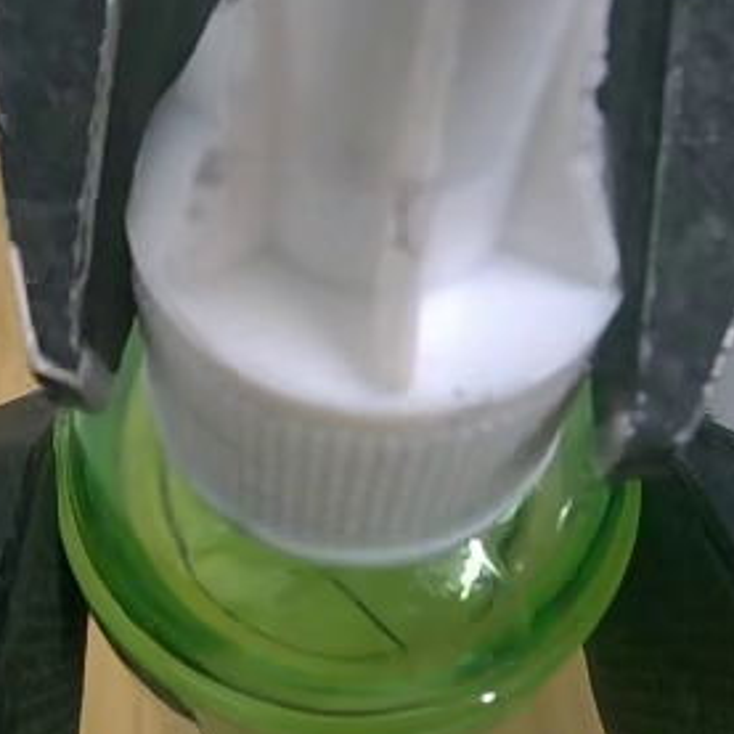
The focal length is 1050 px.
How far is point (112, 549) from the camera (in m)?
0.069
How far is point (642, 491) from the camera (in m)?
0.072
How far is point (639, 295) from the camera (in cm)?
6.1
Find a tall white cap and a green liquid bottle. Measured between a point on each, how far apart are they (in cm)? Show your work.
Tall white cap: at (409, 223), depth ≈ 5.3 cm
Green liquid bottle: at (343, 605), depth ≈ 6.6 cm
Gap across the image ≈ 2.3 cm
Depth gap = 6.6 − 5.3 = 1.3 cm
Straight-line distance = √(gap across the image² + depth gap²) = √(2.3² + 1.3²) = 2.6 cm
